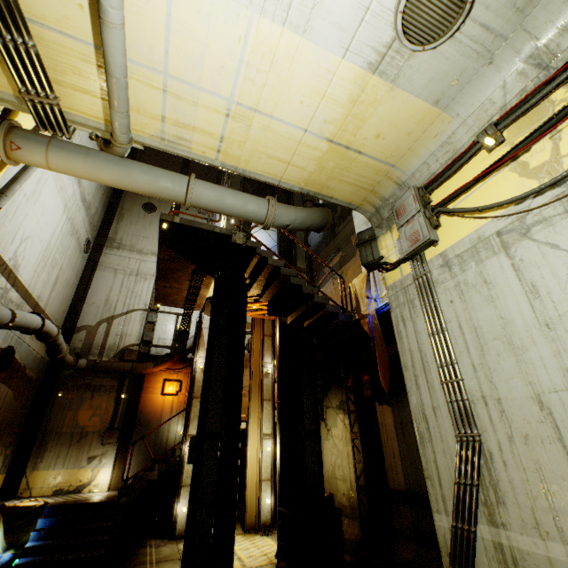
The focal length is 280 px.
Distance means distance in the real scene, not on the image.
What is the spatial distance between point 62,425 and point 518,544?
14873 mm

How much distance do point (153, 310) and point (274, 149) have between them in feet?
42.6

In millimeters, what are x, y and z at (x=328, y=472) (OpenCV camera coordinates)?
(1836, 7725, 11633)

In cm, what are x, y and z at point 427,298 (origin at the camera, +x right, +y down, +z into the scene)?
(220, 23, 437)

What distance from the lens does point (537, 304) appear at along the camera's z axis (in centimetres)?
304

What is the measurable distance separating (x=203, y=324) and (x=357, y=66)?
11.7 m

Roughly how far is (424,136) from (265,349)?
11.3 m

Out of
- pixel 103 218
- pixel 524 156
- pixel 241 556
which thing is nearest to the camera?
pixel 524 156

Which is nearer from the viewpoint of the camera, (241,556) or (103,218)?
(241,556)

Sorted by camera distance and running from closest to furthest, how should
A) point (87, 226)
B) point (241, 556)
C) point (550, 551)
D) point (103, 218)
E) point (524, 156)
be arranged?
point (550, 551) → point (524, 156) → point (241, 556) → point (87, 226) → point (103, 218)

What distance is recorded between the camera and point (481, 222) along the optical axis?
3787 millimetres

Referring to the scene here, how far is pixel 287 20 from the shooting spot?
10.7 feet

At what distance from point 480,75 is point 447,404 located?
4387 mm

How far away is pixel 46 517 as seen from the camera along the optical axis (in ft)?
27.9

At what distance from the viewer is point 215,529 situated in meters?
6.92

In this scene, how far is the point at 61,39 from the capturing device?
340 cm

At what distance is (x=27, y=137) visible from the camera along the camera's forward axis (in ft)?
13.4

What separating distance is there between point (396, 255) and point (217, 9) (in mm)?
4280

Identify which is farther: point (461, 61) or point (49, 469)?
point (49, 469)

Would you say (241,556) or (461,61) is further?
(241,556)

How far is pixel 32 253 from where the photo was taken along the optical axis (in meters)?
9.30

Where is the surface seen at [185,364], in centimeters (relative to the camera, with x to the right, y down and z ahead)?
(-505, 413, 1462)

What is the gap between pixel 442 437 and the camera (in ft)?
12.4
